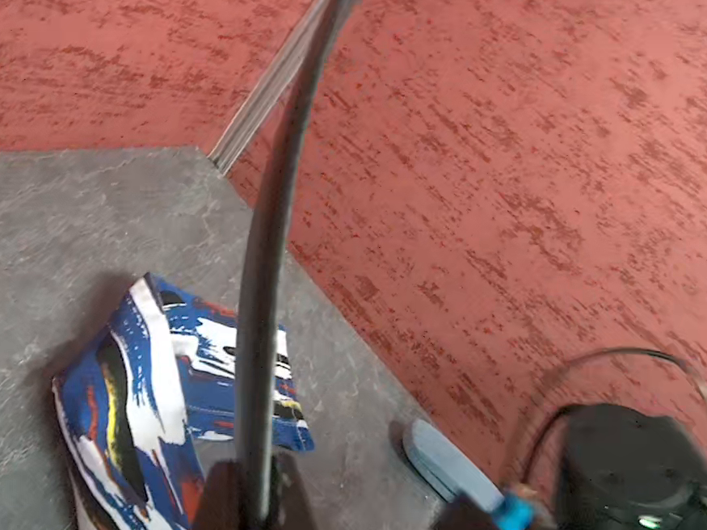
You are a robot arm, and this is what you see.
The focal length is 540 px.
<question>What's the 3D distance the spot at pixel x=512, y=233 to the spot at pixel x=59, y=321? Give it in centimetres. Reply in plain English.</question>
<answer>Roughly 62 cm.</answer>
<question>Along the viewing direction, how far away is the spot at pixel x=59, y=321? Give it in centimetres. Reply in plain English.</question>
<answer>Approximately 48 cm.</answer>
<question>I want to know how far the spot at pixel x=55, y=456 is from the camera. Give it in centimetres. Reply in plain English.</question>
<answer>Approximately 41 cm.</answer>
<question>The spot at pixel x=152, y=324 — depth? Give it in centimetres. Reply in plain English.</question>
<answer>47 cm from the camera.</answer>
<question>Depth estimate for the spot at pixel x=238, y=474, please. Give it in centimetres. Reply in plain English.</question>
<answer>Around 9 cm.</answer>
